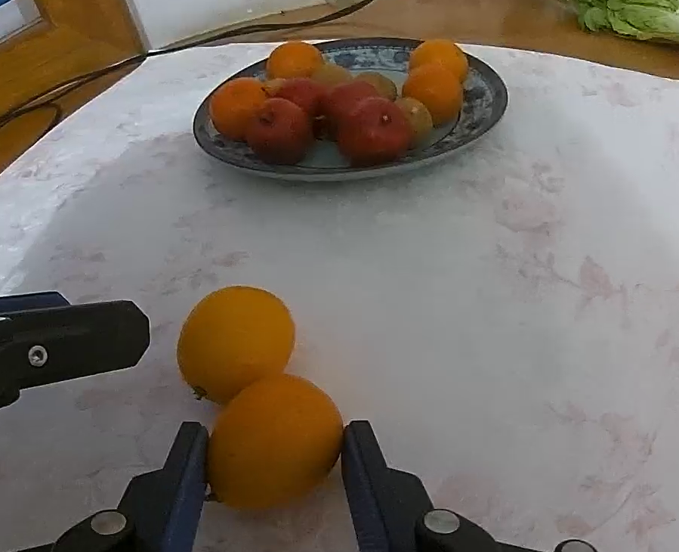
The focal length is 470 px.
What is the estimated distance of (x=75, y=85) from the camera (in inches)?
17.65

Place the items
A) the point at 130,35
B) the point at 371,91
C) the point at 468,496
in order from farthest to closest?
1. the point at 130,35
2. the point at 371,91
3. the point at 468,496

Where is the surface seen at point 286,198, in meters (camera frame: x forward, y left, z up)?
(0.215, 0.024, 0.036)

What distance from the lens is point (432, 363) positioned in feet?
0.484

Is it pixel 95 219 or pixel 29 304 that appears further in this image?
pixel 95 219

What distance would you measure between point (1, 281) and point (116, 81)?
0.968 feet

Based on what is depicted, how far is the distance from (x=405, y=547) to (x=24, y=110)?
1.914 ft

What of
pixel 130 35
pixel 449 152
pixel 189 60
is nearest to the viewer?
pixel 449 152

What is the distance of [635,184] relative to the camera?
0.641 feet

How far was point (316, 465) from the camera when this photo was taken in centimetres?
10.7

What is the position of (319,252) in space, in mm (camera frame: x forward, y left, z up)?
(188, 8, 9)

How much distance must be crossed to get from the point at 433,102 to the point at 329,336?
133 millimetres

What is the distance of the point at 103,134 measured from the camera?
1.016 ft

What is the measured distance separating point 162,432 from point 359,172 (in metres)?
0.125

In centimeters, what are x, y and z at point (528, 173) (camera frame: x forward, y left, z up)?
(21.0, -9.2, 5.0)

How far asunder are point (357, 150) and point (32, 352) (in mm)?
147

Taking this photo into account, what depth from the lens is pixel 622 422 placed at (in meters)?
0.122

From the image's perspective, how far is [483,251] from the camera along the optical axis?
178mm

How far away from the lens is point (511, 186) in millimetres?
204

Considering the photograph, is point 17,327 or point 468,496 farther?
point 468,496

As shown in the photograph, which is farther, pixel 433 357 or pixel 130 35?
pixel 130 35

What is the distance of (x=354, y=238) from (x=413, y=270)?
3.0cm

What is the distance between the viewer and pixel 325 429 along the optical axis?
11.0cm
